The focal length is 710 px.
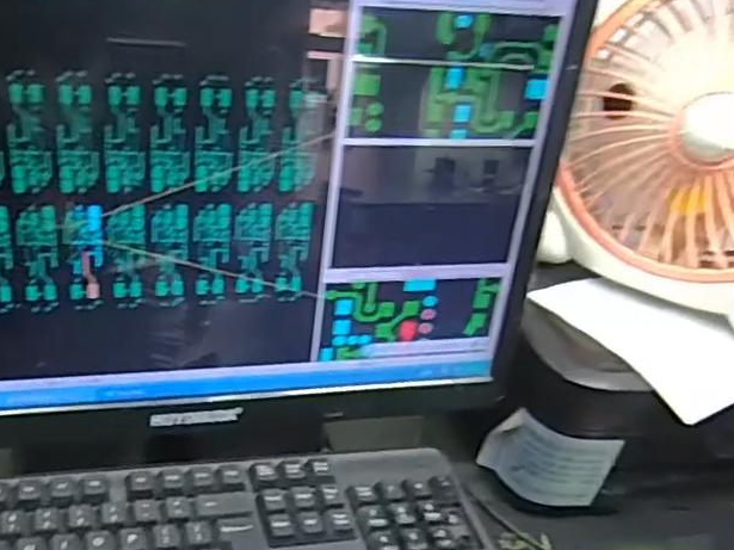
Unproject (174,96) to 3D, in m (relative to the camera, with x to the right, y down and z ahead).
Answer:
(-0.100, -0.091, 0.364)

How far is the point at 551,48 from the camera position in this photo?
0.45 metres

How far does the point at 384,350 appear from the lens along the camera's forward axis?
1.547 ft

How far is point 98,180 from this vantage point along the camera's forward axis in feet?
1.19

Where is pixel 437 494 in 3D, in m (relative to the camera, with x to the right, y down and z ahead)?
(0.042, 0.143, 0.468)

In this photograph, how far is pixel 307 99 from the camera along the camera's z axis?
1.296 feet

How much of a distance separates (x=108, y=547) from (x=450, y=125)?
0.31 metres

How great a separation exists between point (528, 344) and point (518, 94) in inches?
6.40

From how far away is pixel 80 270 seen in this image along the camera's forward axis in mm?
374

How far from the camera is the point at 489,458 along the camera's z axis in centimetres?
53.1

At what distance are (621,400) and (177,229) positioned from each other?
11.66 inches

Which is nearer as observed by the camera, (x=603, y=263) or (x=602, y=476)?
(x=602, y=476)

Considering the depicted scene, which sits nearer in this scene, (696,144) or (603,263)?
(696,144)

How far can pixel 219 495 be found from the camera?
41.8cm

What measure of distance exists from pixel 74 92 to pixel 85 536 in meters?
0.24

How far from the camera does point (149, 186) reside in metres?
0.37

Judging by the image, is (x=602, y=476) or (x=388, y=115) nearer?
(x=388, y=115)

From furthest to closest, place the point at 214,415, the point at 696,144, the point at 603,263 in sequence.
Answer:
the point at 603,263 > the point at 696,144 > the point at 214,415

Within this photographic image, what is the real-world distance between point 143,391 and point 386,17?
0.815ft

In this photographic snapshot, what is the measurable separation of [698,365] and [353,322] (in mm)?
238

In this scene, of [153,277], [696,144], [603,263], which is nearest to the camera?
[153,277]

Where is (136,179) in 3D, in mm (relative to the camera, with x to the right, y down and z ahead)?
(-124, -51, 370)

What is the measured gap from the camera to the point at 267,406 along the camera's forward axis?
1.863 feet
